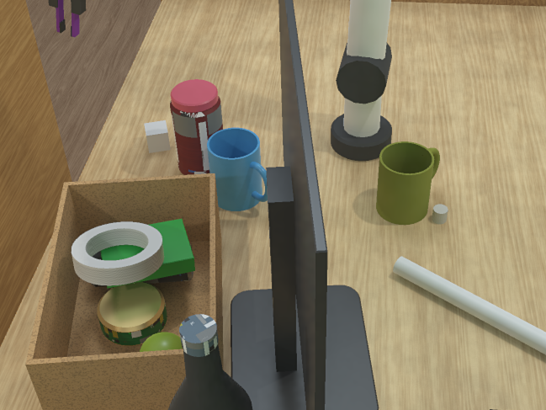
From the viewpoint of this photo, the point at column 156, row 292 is 103.3 cm away.
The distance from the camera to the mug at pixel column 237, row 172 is 115.3 cm.
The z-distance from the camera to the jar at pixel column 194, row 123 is 118.2 cm.
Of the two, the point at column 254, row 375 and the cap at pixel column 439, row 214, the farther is the cap at pixel column 439, row 214.
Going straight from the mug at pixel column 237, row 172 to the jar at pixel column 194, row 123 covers 10.1 cm.
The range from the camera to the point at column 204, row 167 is 123.7 cm.
